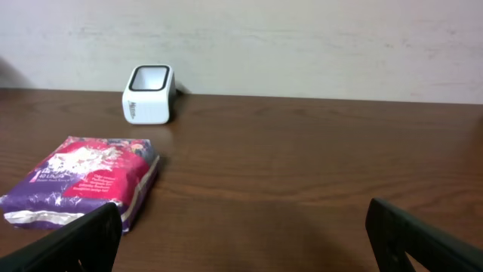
On which side, left or right, of the fingers is the wipes packet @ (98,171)?
A: left
B: right
A
Please estimate how far the wipes packet lies ahead of the gripper tips along its pointing axis.
A: 81 millimeters
B: 305 millimeters
C: 157 millimeters
C
